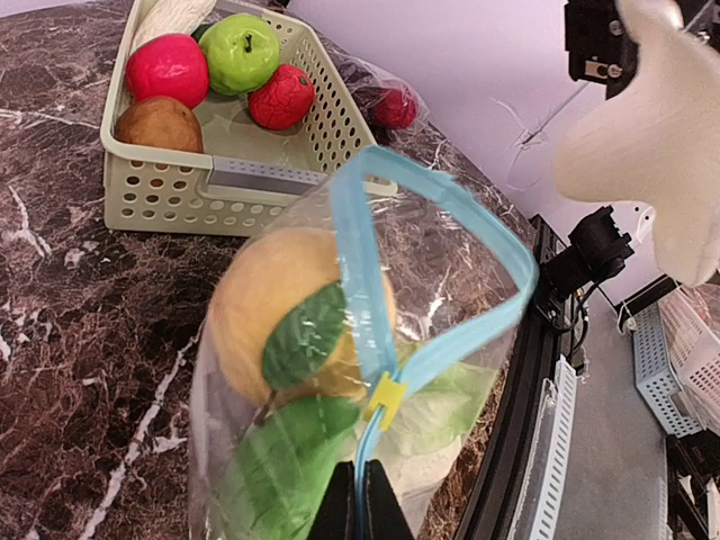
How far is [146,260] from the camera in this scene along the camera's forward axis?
0.234 metres

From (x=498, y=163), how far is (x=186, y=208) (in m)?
0.638

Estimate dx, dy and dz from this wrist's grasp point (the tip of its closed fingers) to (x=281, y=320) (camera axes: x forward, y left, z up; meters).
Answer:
(0.023, 0.023, 0.039)

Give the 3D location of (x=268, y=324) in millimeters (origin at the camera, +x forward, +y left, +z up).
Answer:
(116, 25, -16)

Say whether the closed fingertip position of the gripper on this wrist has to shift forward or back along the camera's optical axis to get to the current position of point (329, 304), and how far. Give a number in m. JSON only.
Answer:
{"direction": "forward", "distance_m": 0.023}

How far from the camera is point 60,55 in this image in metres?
0.276

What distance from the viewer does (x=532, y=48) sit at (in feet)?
1.831

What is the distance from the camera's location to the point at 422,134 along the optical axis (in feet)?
1.966

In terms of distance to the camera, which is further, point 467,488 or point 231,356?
point 467,488

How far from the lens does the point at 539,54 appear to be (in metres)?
0.558

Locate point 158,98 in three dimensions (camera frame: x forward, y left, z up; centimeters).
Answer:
(23.8, 14.0, 12.6)

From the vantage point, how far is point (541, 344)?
446 mm

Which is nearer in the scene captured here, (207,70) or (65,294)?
(65,294)

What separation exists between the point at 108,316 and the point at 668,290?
90.4cm

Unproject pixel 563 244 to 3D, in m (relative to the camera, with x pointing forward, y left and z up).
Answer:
(0.703, -0.432, 0.055)

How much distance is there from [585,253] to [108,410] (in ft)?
1.788

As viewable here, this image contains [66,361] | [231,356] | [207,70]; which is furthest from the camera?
[207,70]

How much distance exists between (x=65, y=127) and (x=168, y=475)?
0.277 m

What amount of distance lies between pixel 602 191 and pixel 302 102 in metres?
0.314

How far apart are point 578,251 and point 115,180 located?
1.762 feet

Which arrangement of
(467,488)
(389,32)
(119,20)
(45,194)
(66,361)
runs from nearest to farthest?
1. (66,361)
2. (45,194)
3. (467,488)
4. (119,20)
5. (389,32)

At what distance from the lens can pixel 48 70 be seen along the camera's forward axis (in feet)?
0.853

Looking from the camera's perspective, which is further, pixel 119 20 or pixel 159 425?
pixel 119 20

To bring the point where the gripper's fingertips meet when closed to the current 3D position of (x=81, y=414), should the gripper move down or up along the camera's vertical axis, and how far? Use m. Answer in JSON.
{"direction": "down", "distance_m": 0.022}

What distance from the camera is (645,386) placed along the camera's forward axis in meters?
0.552

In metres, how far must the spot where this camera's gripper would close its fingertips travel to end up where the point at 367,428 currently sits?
0.014

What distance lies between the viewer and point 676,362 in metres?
0.514
